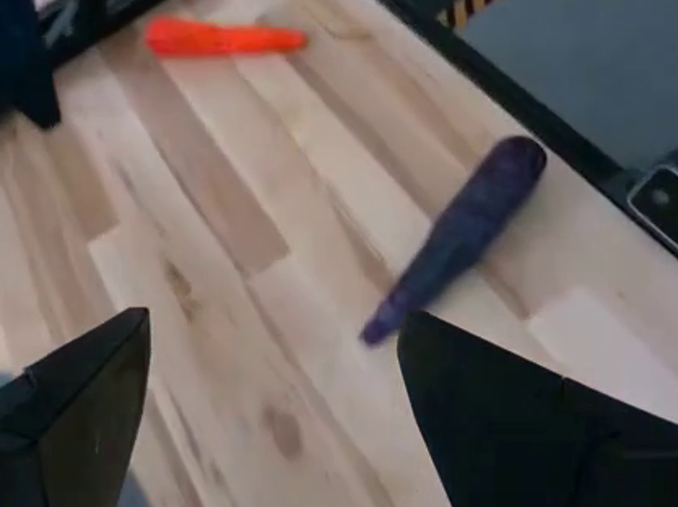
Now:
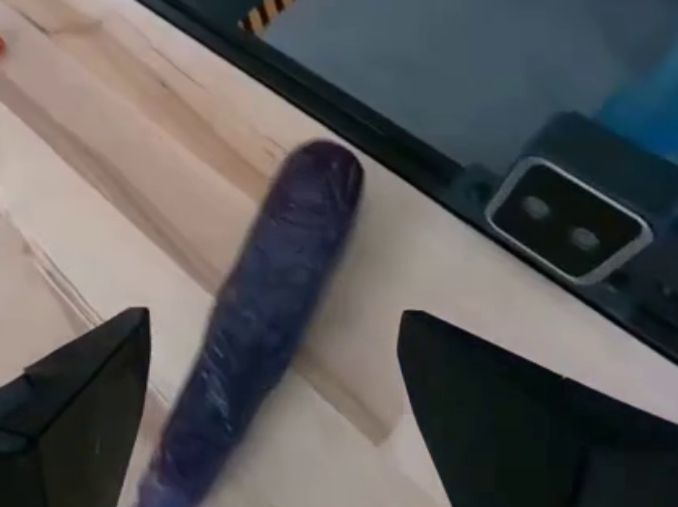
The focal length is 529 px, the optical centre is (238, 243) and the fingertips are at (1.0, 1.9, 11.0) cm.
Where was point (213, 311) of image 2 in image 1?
[431, 231]
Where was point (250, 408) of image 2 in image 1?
[447, 282]
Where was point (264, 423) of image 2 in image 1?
[451, 294]
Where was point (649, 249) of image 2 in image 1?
out of view
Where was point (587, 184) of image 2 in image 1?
out of view
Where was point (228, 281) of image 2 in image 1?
[442, 215]
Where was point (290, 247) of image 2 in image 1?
[486, 201]
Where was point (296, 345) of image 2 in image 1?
[479, 257]
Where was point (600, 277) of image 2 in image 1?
out of view
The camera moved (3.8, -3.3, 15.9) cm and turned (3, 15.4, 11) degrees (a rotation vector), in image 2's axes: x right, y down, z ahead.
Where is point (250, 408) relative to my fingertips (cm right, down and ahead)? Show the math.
Same point in image 1: (447, 282)
Lens distortion: small
With the camera's turn undone = (447, 282) rotated by (-3, -15.4, -11) degrees = (302, 281)
Shift in y = 281 - 408 = -127 px
Pixels from centre = 281 - 243 = 38 px
Depth = (focal length * move down - pixels from centre * move ahead) / shift = (529 * (-3.3) - 38 * 15.9) / (-127) = (-1745.7 - 604.2) / (-127) = -2349.9 / (-127) = 18.5 cm
Right of the camera = (x - centre x) * depth / focal length = (250 - 238) * 18.5 / 529 = 0.4 cm
Down from the camera = (y - centre y) * depth / focal length = (408 - 243) * 18.5 / 529 = 5.8 cm
From the fingertips = (right, down, depth) - fingertips = (0.4, 5.8, 18.5) - (1.0, 1.9, 11.0) = (-0.6, 3.9, 7.5) cm
Is that point where the fingertips would close? no
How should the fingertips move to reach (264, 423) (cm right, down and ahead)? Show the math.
Same point in image 1: (451, 294)
Lens distortion: small
With the camera's turn undone = (451, 294) rotated by (-3, -15.4, -11) degrees = (308, 292)
Shift in y = 292 - 423 = -131 px
Pixels from centre = 292 - 243 = 49 px
Depth = (focal length * move down - pixels from centre * move ahead) / shift = (529 * (-3.3) - 49 * 15.9) / (-131) = (-1745.7 - 779.1) / (-131) = -2524.8 / (-131) = 19.3 cm
Right of the camera = (x - centre x) * depth / focal length = (264 - 238) * 19.3 / 529 = 0.9 cm
Down from the camera = (y - centre y) * depth / focal length = (423 - 243) * 19.3 / 529 = 6.6 cm
From the fingertips = (right, down, depth) - fingertips = (0.9, 6.6, 19.3) - (1.0, 1.9, 11.0) = (-0.1, 4.7, 8.3) cm
Is that point where the fingertips would close? no
